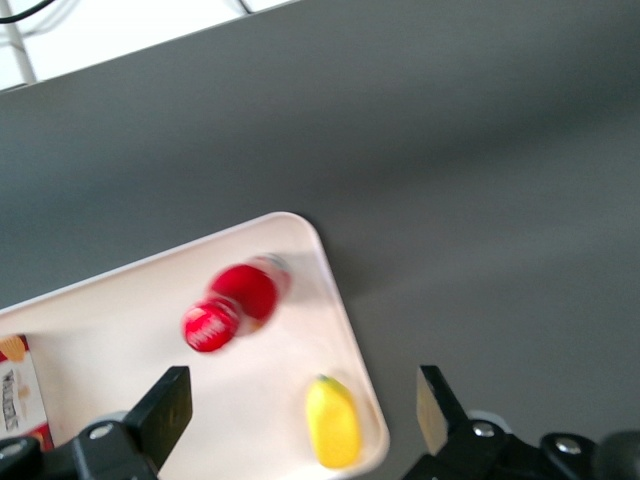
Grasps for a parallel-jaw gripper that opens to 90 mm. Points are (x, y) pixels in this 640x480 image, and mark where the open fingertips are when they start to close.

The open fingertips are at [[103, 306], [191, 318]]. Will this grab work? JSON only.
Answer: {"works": false, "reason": "finger_hits_object"}

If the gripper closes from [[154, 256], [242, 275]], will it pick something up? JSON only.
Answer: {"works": false, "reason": "slips"}

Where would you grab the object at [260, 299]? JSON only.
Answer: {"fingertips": [[207, 272], [261, 343]]}

